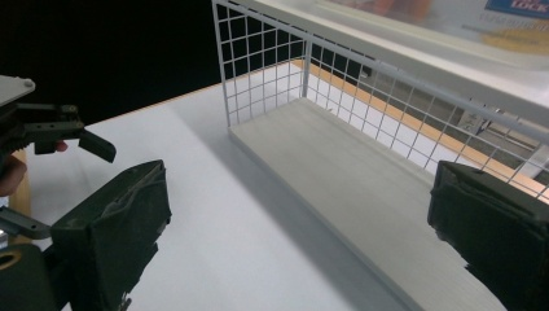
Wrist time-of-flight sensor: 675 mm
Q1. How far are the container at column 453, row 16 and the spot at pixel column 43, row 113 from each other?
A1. ~36.6 cm.

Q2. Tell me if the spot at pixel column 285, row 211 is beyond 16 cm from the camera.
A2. Yep.

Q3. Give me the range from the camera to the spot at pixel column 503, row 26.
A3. ~14.5 cm.

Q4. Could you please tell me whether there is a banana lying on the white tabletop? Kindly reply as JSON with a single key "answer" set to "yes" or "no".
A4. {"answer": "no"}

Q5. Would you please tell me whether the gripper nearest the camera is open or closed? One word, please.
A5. Open

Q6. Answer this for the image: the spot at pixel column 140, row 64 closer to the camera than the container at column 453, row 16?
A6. Nope.

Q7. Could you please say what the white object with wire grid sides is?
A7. A small wire shelf

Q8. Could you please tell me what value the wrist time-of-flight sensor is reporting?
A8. 675 mm

